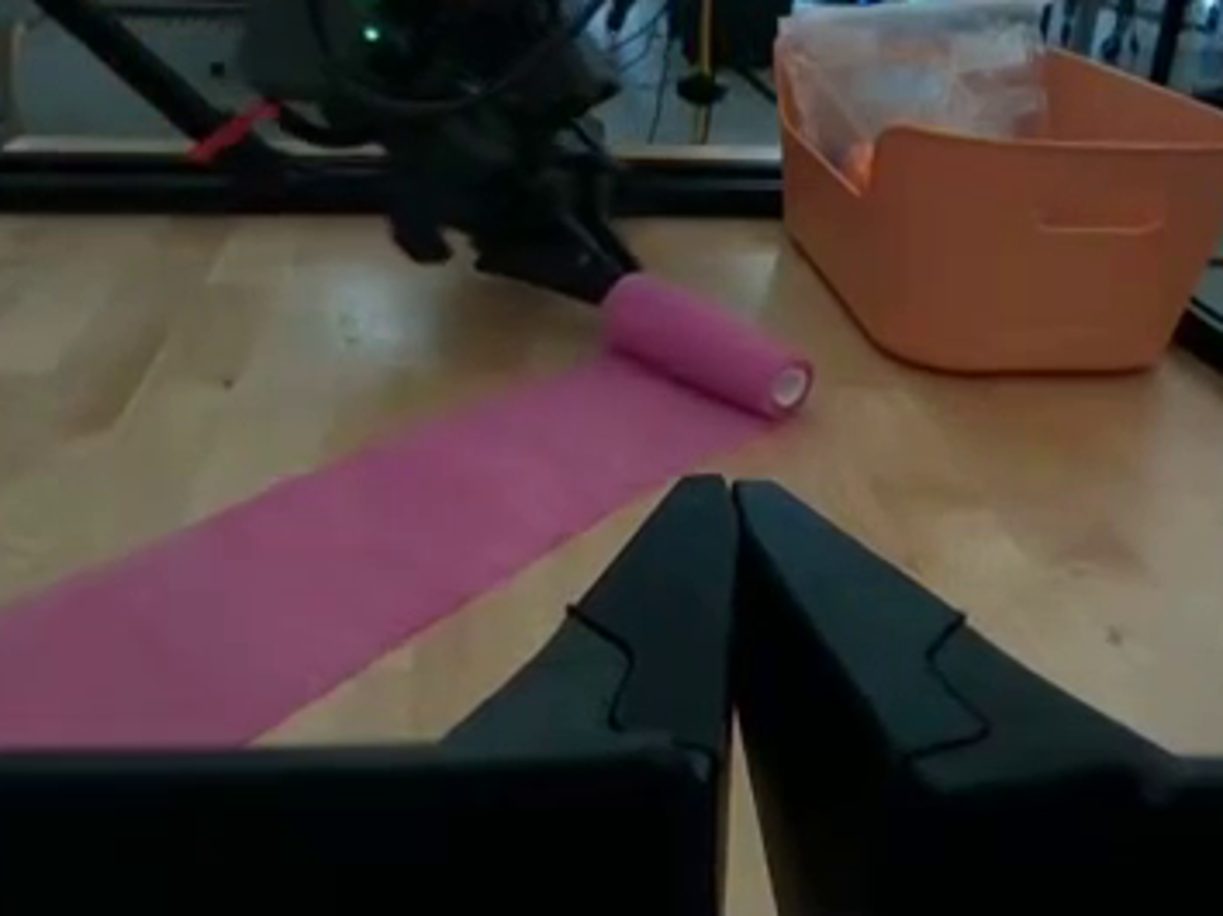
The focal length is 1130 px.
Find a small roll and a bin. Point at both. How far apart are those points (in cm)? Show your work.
Small roll: pixel (668, 330), depth ≈ 51.1 cm
Bin: pixel (1013, 250), depth ≈ 50.3 cm
Gap in the image plane ≈ 15.9 cm
Depth gap = 51.1 − 50.3 = 0.8 cm
Distance = √(gap in the image plane² + depth gap²) = √(15.9² + 0.8²) = 15.9 cm
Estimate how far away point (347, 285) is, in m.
0.61
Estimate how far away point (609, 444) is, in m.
0.46
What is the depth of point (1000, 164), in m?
0.48
